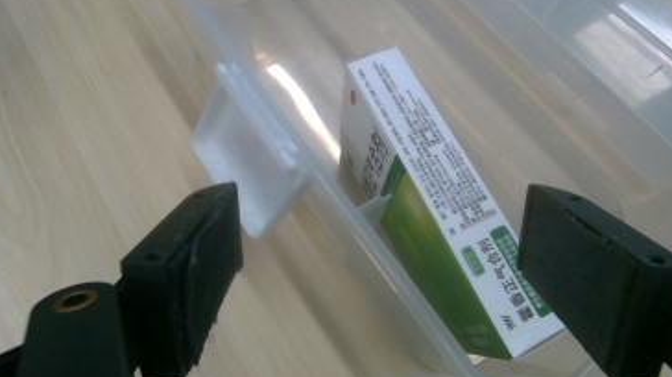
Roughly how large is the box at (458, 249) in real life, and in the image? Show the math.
Actual size ≈ 13.5 cm
Endpoints: (347, 63), (521, 353)
Size in pixels = √((521 − 347)² + (353 − 63)²) = 338 px
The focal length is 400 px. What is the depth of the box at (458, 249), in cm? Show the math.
Depth = focal length × actual size / size in pixels = 400 × 13.5 / 338 = 16.0 cm
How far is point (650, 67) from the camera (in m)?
0.307
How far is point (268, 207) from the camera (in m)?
0.187
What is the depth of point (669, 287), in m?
0.066
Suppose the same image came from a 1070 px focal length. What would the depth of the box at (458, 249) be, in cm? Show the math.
Depth = focal length × actual size / size in pixels = 1070 × 13.5 / 338 = 42.7 cm
